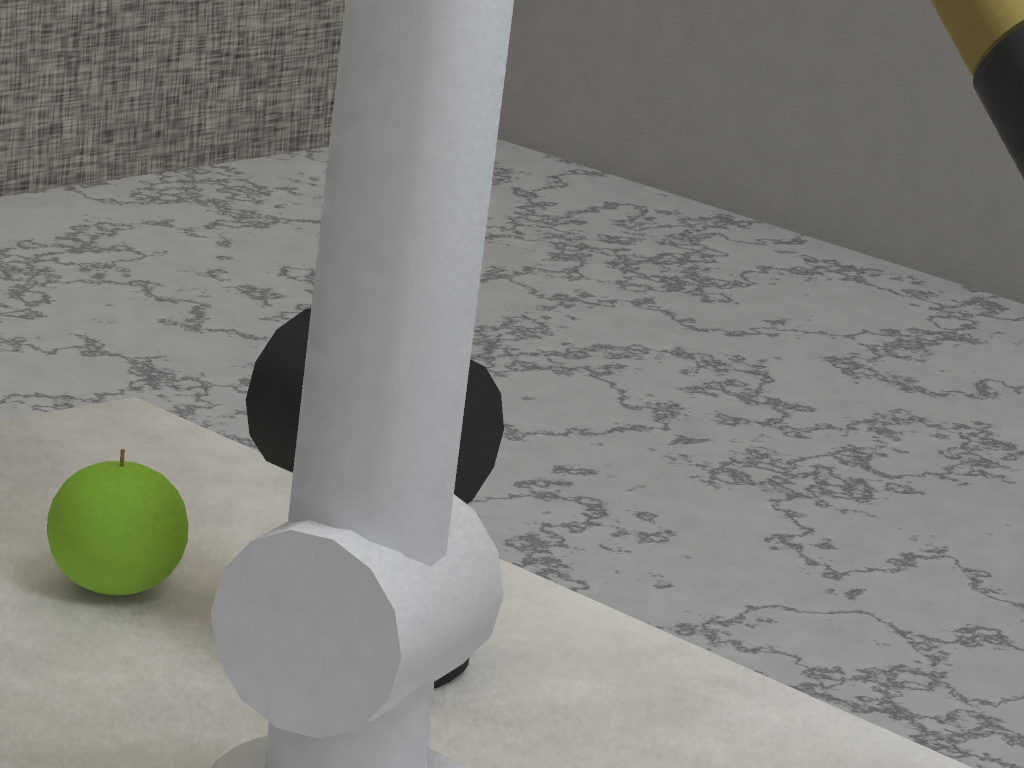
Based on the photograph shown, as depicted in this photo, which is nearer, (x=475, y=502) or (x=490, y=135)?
(x=490, y=135)

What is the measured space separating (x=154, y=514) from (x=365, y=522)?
0.410 m

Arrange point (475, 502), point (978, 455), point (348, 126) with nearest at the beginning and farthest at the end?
point (348, 126) → point (475, 502) → point (978, 455)

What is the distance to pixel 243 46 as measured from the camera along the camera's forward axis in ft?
21.764

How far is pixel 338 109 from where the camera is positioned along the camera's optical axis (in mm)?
2142

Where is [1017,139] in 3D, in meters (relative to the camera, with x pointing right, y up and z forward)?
(0.233, 0.113, 2.040)

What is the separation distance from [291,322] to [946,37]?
12.818 ft

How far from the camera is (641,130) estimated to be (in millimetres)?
6749

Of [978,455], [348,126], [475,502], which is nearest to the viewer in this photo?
[348,126]

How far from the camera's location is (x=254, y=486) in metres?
2.817

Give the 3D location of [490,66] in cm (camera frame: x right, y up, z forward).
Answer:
(-1.0, 15.3, 212.6)

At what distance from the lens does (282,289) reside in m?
6.020

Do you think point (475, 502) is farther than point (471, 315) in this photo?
Yes

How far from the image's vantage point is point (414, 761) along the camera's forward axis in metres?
2.237

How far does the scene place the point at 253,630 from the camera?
2198mm

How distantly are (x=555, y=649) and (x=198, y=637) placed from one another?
20.8cm

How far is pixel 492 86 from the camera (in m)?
2.133

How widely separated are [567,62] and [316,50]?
0.395 meters

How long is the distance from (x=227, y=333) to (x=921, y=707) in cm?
144.0

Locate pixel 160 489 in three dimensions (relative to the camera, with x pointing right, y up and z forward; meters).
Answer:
(-0.205, -0.062, 2.578)

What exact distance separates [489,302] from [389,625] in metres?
3.892

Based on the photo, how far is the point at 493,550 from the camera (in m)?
2.257
